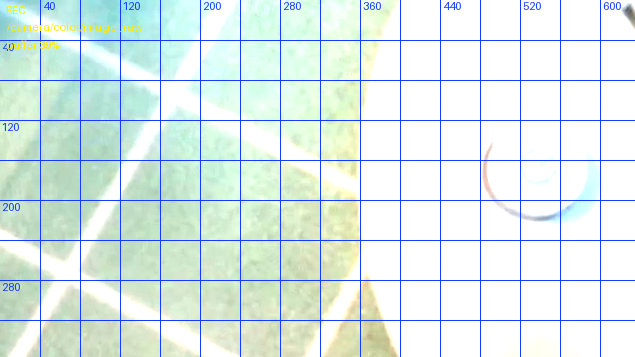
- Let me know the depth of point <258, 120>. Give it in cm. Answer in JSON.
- {"value_cm": 18.0}
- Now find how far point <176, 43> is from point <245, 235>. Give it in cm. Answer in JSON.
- {"value_cm": 3.9}
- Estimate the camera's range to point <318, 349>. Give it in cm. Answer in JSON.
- {"value_cm": 17.3}
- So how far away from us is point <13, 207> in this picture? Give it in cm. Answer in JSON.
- {"value_cm": 18.1}
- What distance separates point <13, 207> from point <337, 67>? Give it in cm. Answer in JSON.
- {"value_cm": 6.5}
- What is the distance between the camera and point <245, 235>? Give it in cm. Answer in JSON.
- {"value_cm": 17.7}
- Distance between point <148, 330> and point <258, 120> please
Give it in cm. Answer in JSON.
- {"value_cm": 4.3}
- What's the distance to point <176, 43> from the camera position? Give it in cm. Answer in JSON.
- {"value_cm": 18.4}
